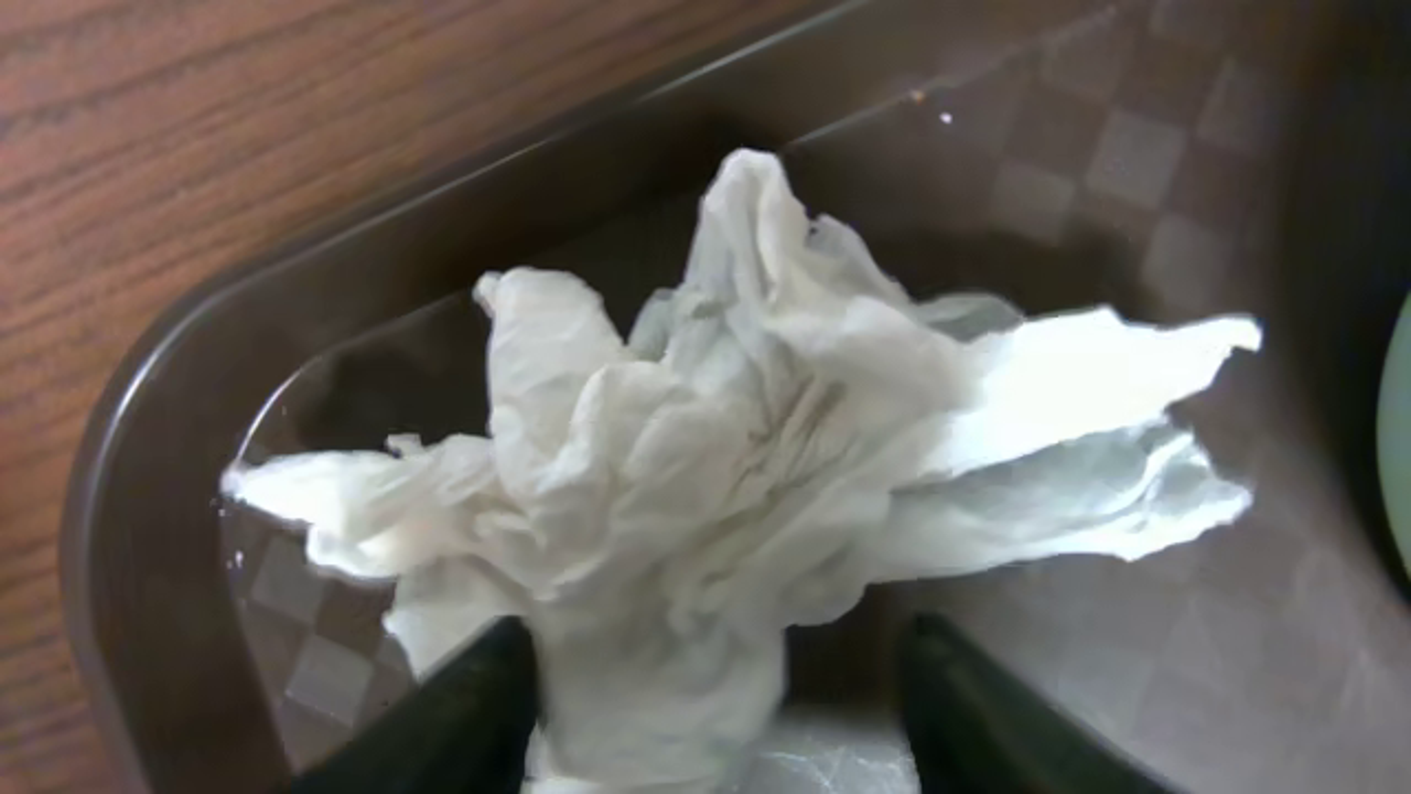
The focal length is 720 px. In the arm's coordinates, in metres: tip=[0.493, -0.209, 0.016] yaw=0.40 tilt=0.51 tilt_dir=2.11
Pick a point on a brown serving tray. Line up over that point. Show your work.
Brown serving tray: at (933, 109)
Spot straight below the gripper: (703, 652)
Offset right in the picture: about 0.035 m
Offset up in the picture: about 0.081 m
Picture right, in the arm's axes = (cos(yaw), sin(yaw)) = (cos(0.40), sin(0.40)) = (0.921, 0.389)
Picture up, in the arm's axes = (-sin(yaw), cos(yaw)) = (-0.389, 0.921)
Move = offset right * picture right + offset up * picture up = 0.035 * (0.921, 0.389) + 0.081 * (-0.389, 0.921) = (0.001, 0.088) m
Target = tip + move = (0.493, -0.209) + (0.001, 0.088) = (0.494, -0.121) m
Distance to move = sqrt(0.001^2 + 0.088^2) = 0.088 m
Already lined up (within 0.02 m)? 0.088 >= 0.02, so no
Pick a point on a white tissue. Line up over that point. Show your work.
White tissue: at (830, 437)
Spot straight below the gripper: (703, 652)
Offset right in the picture: about 0.017 m
Offset up in the picture: about 0.029 m
Picture right, in the arm's axes = (cos(yaw), sin(yaw)) = (cos(0.40), sin(0.40)) = (0.921, 0.389)
Picture up, in the arm's axes = (-sin(yaw), cos(yaw)) = (-0.389, 0.921)
Move = offset right * picture right + offset up * picture up = 0.017 * (0.921, 0.389) + 0.029 * (-0.389, 0.921) = (0.004, 0.033) m
Target = tip + move = (0.493, -0.209) + (0.004, 0.033) = (0.497, -0.176) m
Distance to move = sqrt(0.004^2 + 0.033^2) = 0.033 m
Already lined up (within 0.02 m)? 0.033 >= 0.02, so no
